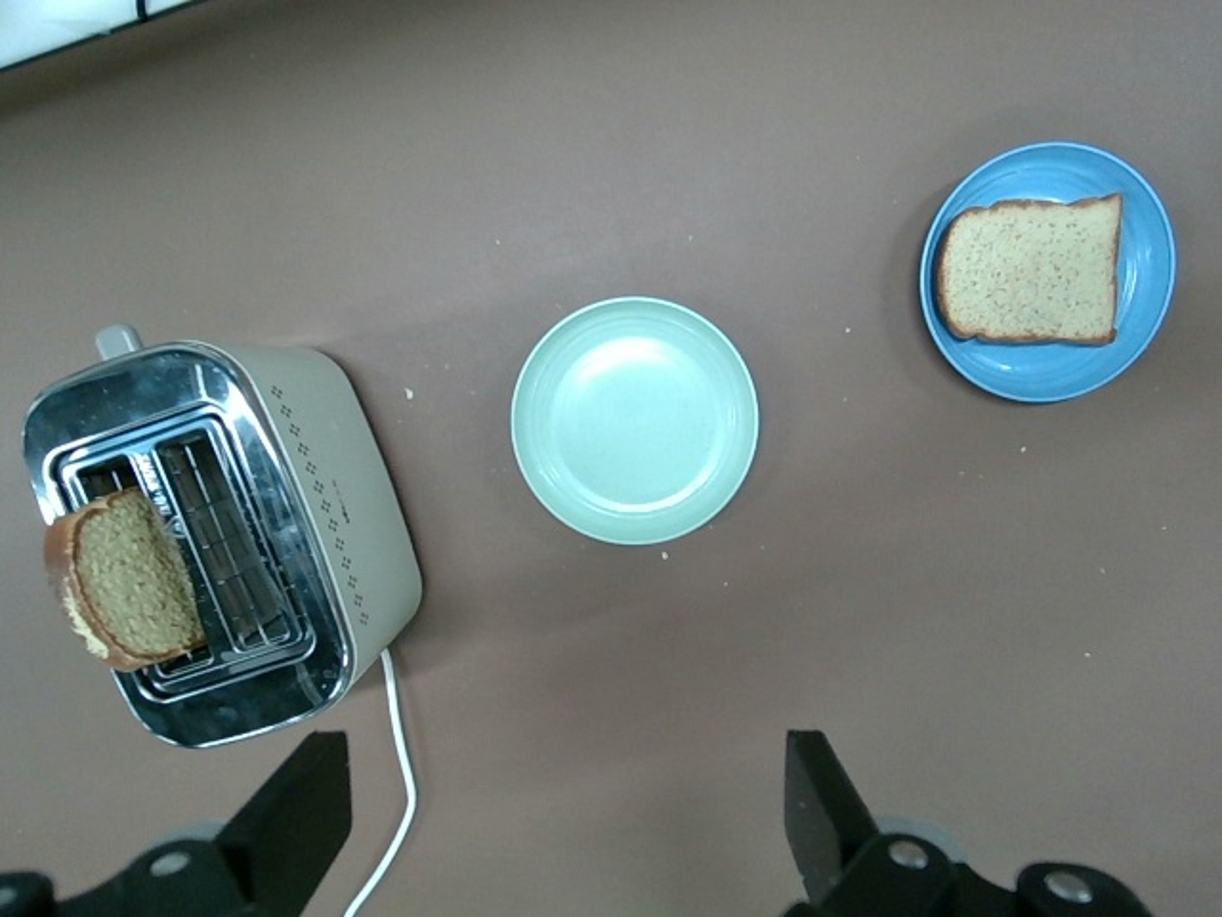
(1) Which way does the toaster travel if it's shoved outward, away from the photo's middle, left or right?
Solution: left
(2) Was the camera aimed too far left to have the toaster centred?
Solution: no
